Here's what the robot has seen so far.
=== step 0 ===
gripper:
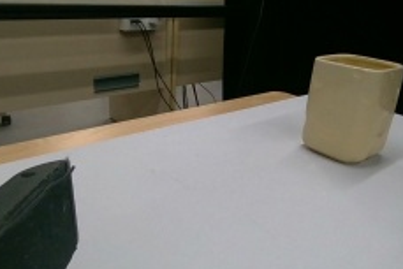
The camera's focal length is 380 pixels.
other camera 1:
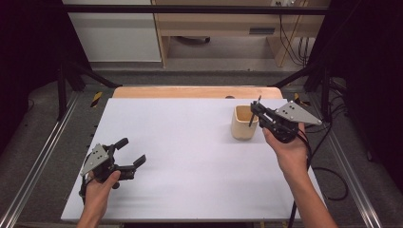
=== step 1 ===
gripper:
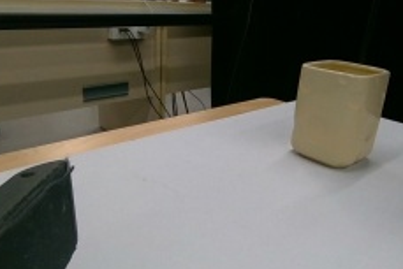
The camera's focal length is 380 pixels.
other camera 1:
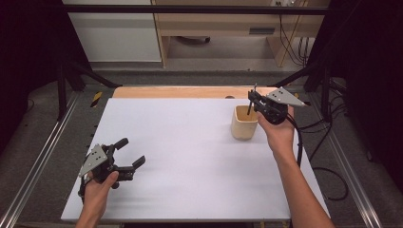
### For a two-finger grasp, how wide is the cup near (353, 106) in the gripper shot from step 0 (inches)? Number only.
3.8

